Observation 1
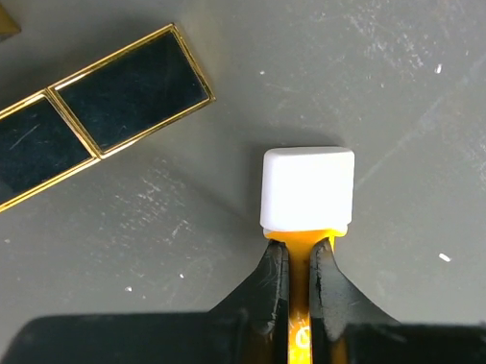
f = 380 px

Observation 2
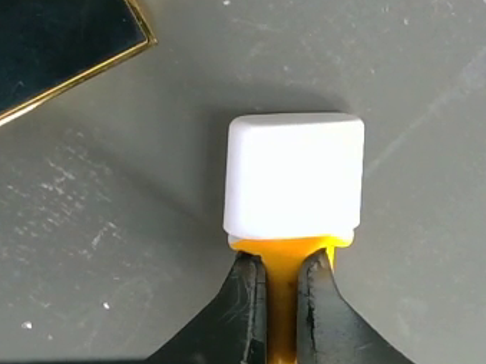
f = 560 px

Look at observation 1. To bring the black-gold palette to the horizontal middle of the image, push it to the right.
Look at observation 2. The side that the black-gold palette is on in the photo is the left.
